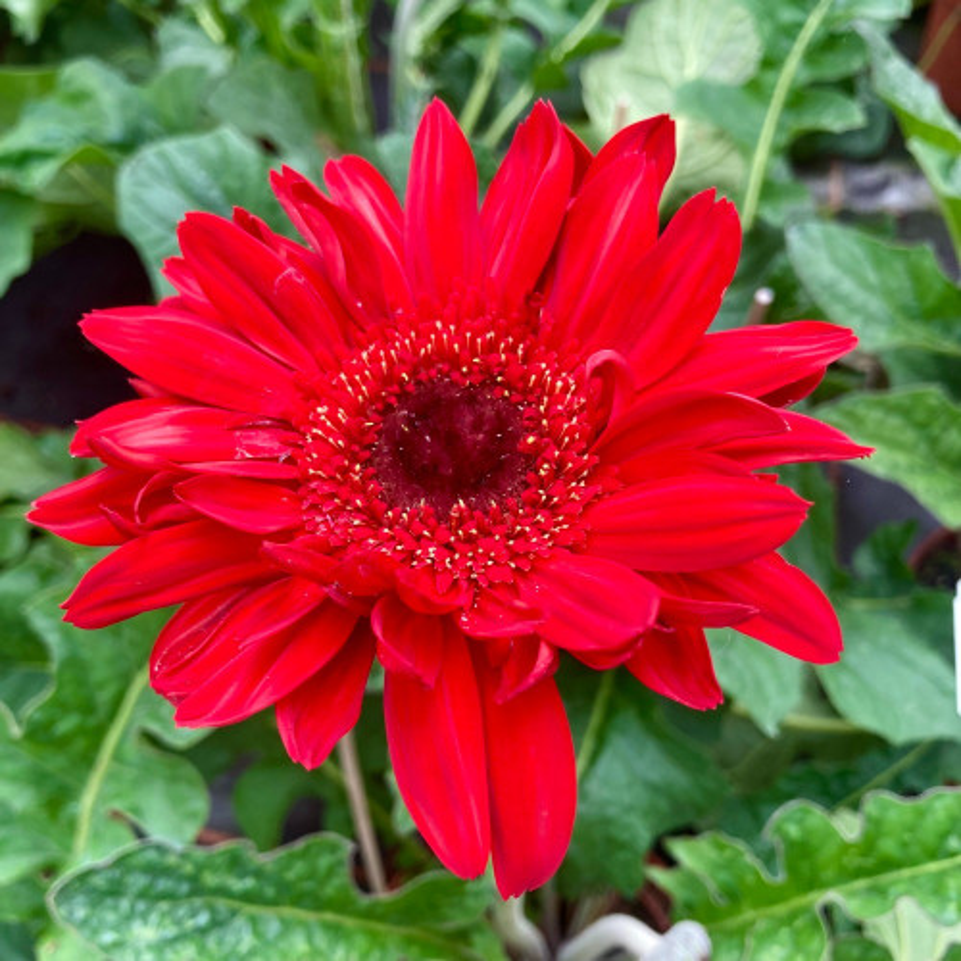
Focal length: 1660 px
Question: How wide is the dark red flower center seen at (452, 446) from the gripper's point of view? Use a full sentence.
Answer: The dark red flower center seen at (452, 446) has a width of 3.5cm.

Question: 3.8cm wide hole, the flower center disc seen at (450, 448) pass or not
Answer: yep

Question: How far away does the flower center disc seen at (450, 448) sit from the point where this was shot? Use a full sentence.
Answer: The distance from the camera to the flower center disc seen at (450, 448) is 22.3cm.

